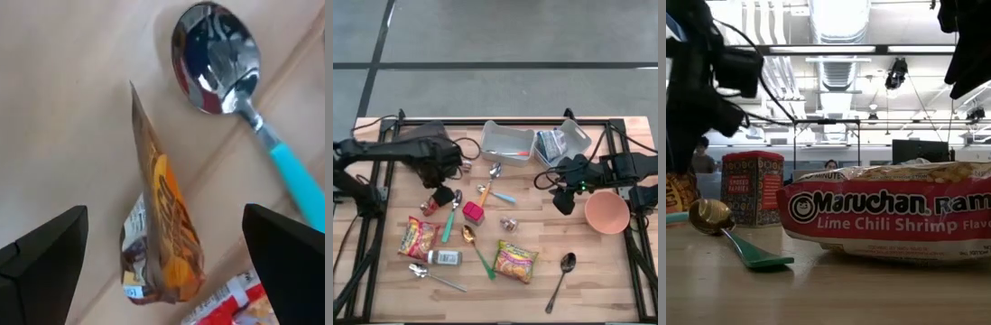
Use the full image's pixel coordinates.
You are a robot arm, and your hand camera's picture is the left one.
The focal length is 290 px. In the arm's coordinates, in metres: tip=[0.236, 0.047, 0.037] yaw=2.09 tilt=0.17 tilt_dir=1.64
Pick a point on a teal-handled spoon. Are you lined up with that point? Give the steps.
Teal-handled spoon: at (245, 99)
Where the gripper would land: (156, 188)
Gap right in the picture ≈ 0.046 m
Gap up in the picture ≈ 0.034 m
Picture right, in the arm's axes = (cos(yaw), sin(yaw)) = (cos(2.09), sin(2.09)) = (-0.496, 0.868)
Picture up, in the arm's axes = (-sin(yaw), cos(yaw)) = (-0.868, -0.496)
Move = gap right × picture right + gap up × picture up = 0.046 × (-0.496, 0.868) + 0.034 × (-0.868, -0.496) = (-0.052, 0.023) m
New position = tip + move = (0.236, 0.047) + (-0.052, 0.023) = (0.184, 0.070) m
Length of the move = √((-0.052)² + 0.023²) = 0.057 m
Lined up (within 0.02 m)? 0.057 ≥ 0.02, so no
